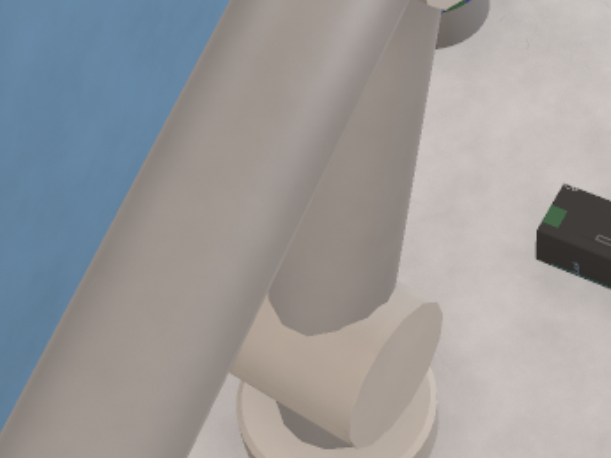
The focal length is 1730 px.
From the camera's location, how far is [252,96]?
0.743 meters

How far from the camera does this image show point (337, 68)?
76.0 centimetres

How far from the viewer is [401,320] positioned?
0.972 m

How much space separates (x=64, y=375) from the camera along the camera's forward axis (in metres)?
0.702

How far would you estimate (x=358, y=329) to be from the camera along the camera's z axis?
972 millimetres

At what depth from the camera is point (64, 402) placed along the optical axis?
0.696m

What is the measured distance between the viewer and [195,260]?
718 millimetres

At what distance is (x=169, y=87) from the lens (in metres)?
1.166

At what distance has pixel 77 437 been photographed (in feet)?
2.258
